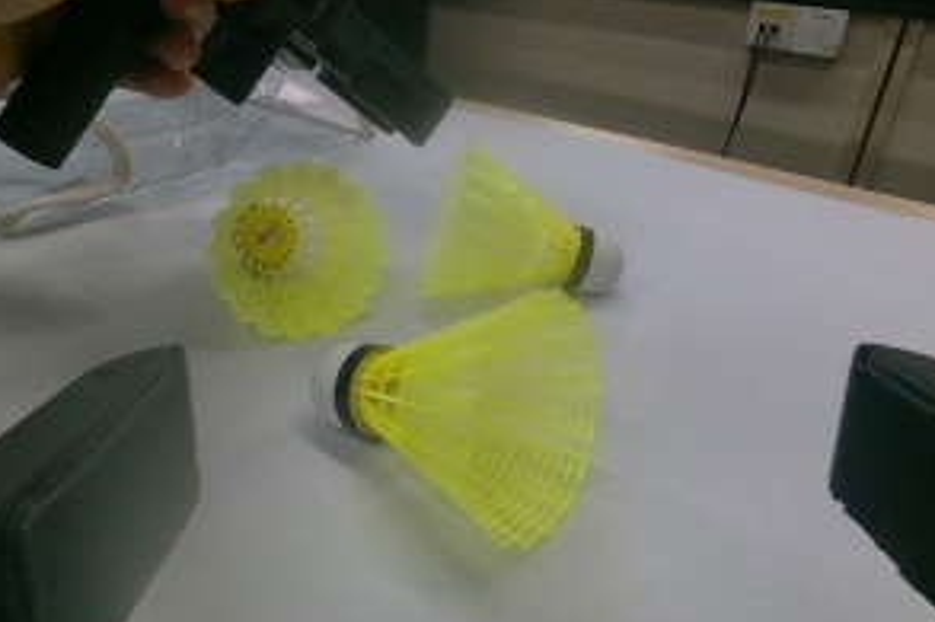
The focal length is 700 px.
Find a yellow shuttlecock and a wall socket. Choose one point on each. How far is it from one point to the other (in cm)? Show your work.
Yellow shuttlecock: at (435, 381), depth ~ 17.6 cm
Wall socket: at (812, 30), depth ~ 130.8 cm
Offset across the image ~ 89.5 cm
Depth offset = 130.8 - 17.6 = 113.2 cm
Straight-line distance = sqrt(offset across the image**2 + depth offset**2) = sqrt(89.5**2 + 113.2**2) = 144.3 cm
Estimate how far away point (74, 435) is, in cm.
6.5
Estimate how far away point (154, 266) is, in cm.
30.2
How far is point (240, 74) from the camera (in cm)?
26.1
